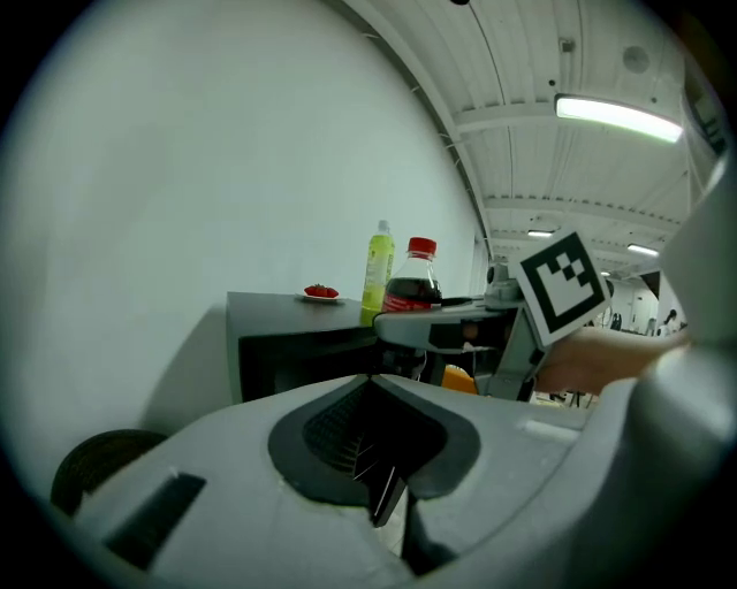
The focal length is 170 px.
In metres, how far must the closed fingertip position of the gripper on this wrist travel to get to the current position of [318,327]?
0.122

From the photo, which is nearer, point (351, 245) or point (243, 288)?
point (243, 288)

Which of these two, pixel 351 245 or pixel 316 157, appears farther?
pixel 351 245

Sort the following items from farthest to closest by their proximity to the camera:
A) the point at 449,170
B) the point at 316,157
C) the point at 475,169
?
the point at 475,169 → the point at 449,170 → the point at 316,157

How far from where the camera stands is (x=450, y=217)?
70.40 inches

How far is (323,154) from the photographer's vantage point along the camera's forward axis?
556mm

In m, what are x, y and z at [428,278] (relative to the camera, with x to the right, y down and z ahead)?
(0.058, -0.011, 0.161)

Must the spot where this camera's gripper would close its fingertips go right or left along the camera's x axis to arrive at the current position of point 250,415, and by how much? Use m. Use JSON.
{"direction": "left", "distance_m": 0.057}

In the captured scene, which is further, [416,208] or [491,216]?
[491,216]

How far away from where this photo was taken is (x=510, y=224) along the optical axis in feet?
10.740

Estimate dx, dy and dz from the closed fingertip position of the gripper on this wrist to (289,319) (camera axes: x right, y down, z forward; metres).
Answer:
(-0.115, -0.014, 0.114)

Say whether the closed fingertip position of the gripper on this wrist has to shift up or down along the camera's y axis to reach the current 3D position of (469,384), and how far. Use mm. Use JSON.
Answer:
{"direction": "down", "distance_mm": 622}

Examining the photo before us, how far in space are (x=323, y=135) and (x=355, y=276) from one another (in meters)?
0.612

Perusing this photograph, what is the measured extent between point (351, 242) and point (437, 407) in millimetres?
731

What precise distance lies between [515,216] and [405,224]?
140.05 inches

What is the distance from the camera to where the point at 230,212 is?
0.380 meters

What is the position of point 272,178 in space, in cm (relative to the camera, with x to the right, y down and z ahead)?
(-29.8, -34.8, 44.5)

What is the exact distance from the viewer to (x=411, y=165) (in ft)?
3.411

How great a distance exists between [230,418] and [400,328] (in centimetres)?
13.0

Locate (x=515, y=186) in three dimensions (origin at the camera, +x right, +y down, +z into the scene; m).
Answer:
(2.314, -1.640, 2.009)

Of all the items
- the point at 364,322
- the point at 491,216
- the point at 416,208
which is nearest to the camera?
the point at 364,322

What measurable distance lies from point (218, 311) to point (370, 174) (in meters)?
0.841

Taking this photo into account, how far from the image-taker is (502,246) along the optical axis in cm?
448.9

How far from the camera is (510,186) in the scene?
6.742ft

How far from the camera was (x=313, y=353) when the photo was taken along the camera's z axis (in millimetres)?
193

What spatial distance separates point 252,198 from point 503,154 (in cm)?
269.3

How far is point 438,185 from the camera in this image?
1420mm
